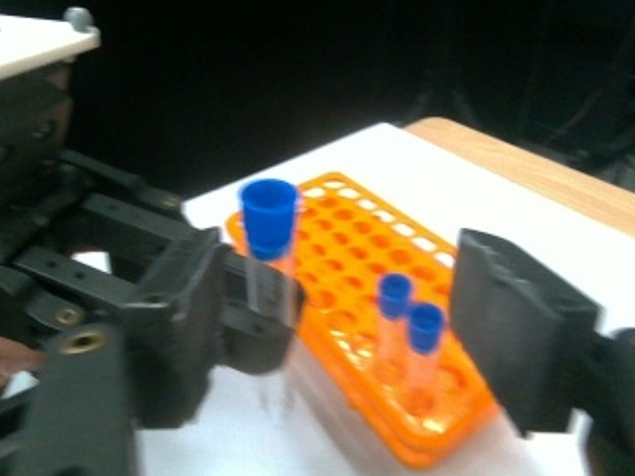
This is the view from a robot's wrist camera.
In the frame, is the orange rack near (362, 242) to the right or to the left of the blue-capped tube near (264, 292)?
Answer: Right
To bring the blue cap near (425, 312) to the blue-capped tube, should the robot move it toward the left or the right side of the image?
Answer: Left
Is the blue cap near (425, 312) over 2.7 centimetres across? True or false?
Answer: False
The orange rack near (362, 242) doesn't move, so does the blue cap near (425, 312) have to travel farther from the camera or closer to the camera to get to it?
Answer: Farther
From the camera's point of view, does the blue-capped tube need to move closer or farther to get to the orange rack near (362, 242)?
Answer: Farther
